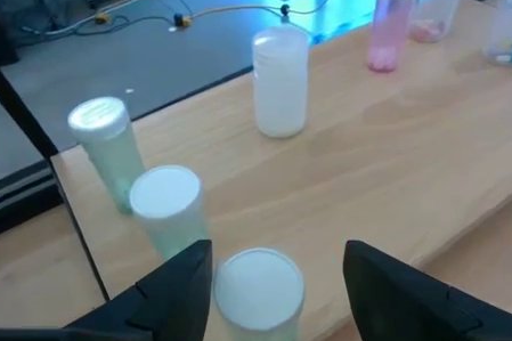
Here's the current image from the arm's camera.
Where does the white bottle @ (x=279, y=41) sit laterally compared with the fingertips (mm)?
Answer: Right by 10 mm.
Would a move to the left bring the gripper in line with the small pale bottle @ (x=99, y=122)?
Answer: Yes.
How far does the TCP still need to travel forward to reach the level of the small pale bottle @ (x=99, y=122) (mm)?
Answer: 77 mm.
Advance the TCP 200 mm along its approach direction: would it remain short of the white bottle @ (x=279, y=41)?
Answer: No.
